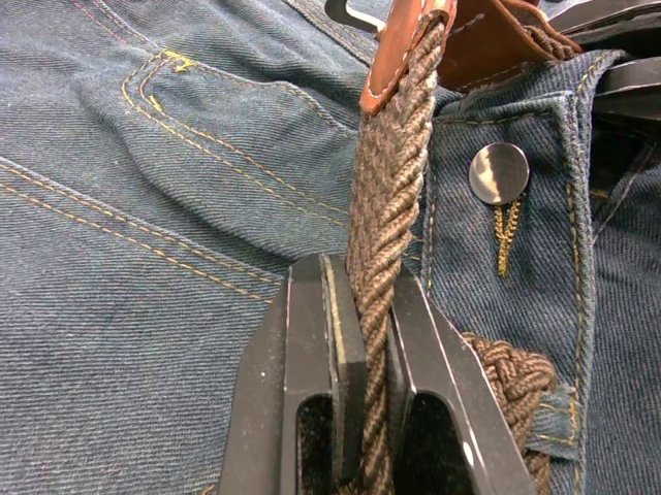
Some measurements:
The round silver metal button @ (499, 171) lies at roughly 103 mm from the camera.
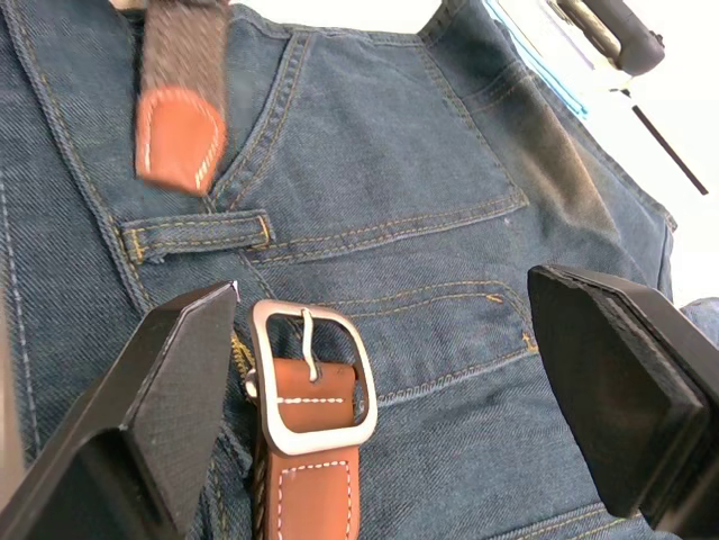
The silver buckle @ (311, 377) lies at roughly 136 mm from the camera.
